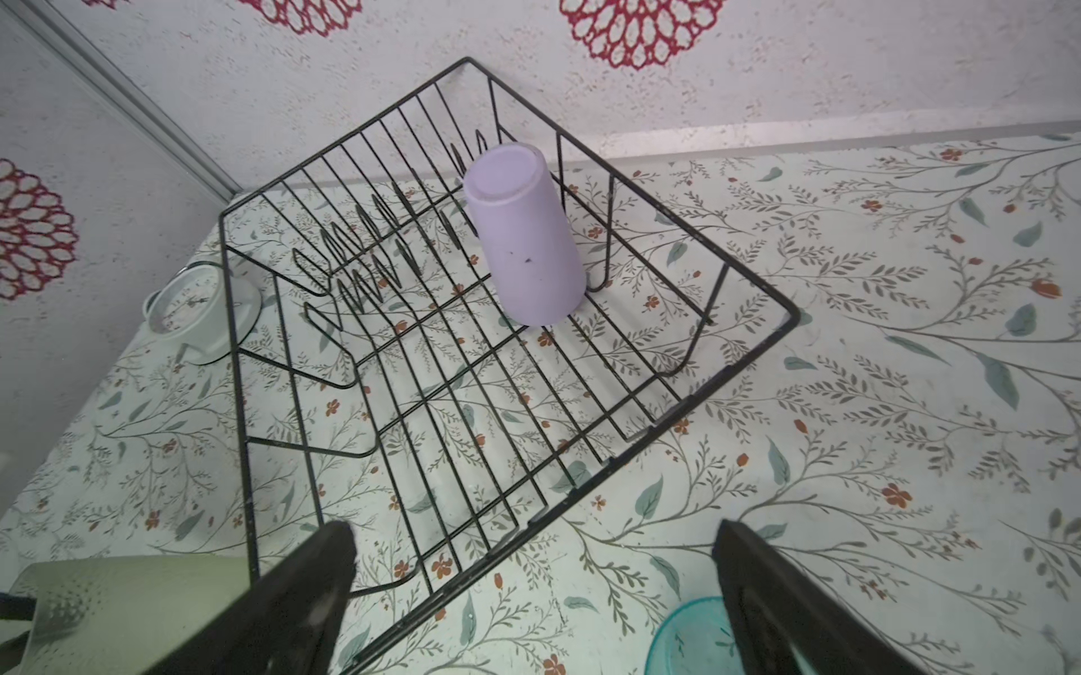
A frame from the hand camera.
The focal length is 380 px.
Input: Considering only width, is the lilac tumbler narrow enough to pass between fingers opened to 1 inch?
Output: No.
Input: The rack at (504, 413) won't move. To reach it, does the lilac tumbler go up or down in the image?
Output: down
